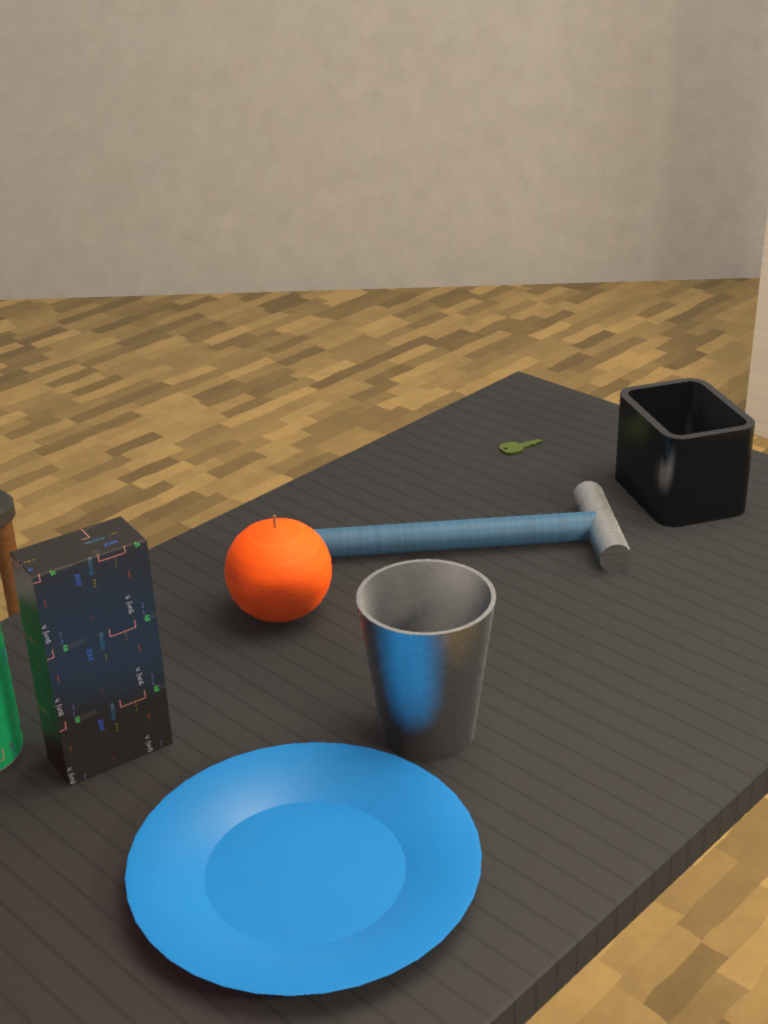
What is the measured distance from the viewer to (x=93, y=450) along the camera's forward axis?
9.936 feet

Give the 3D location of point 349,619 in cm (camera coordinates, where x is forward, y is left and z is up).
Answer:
(108.6, 2.7, -8.4)

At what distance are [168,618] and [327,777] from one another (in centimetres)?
24.7

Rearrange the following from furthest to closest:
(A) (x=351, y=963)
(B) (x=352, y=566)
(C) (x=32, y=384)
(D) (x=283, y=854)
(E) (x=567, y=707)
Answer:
1. (C) (x=32, y=384)
2. (B) (x=352, y=566)
3. (E) (x=567, y=707)
4. (D) (x=283, y=854)
5. (A) (x=351, y=963)

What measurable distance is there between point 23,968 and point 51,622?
20.5 cm

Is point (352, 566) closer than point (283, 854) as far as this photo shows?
No

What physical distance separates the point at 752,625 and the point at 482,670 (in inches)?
10.38

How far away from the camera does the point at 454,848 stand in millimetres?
842

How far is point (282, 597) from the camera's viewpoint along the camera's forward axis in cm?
104.4

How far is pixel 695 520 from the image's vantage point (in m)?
1.20

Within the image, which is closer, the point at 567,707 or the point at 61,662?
the point at 61,662

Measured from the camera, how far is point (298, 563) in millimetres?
1044

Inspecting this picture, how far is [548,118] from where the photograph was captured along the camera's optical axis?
3.64 metres

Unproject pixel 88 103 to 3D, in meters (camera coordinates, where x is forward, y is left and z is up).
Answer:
(3.607, 0.770, 1.064)

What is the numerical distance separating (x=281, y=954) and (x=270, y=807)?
0.13 meters

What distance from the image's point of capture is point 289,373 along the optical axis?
336.6 centimetres

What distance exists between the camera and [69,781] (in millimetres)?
919
